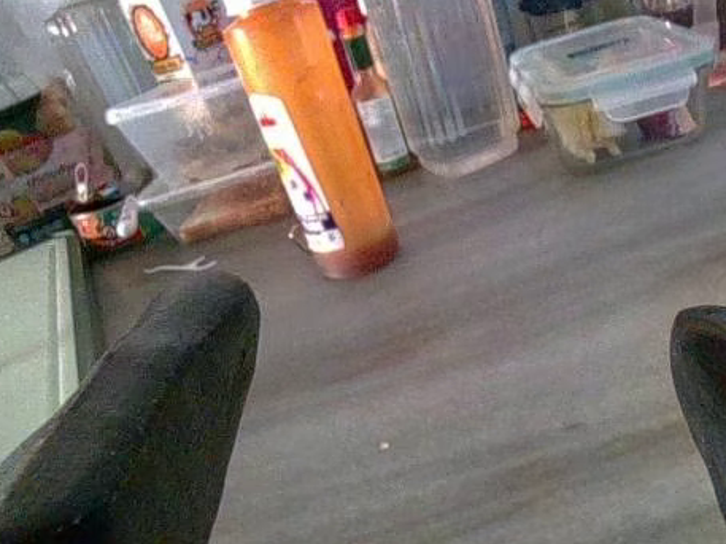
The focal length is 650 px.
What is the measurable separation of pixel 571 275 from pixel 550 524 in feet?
0.472

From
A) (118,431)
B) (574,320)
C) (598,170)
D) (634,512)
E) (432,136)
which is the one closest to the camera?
(118,431)

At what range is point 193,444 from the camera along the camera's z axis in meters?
0.076

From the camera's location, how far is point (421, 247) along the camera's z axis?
1.278 ft

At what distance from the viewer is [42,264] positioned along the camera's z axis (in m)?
0.523

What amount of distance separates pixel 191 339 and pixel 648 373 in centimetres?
20.0

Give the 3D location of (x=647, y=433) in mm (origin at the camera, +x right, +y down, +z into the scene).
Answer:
(95, 54, 207)

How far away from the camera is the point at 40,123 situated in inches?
24.47

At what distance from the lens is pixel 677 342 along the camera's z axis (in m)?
0.096

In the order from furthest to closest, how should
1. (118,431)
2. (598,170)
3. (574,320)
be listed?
(598,170) > (574,320) > (118,431)

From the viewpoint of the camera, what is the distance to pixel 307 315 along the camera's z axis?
1.184 feet

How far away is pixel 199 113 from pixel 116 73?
229 mm

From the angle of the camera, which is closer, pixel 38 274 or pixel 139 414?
pixel 139 414

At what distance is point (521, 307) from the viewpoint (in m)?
0.297

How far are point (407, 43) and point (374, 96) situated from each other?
4.8 cm

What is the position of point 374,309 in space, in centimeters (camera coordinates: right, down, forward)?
(0.7, 1.9, 34.3)

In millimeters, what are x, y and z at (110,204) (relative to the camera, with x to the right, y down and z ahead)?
(-210, -57, 563)

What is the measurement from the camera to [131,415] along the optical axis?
66 millimetres

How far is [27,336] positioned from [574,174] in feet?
1.153

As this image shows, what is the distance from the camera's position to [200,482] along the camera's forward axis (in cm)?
8.0

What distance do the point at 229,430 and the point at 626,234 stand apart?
0.924ft

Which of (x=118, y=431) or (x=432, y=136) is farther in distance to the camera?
(x=432, y=136)

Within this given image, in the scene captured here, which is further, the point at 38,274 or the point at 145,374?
the point at 38,274
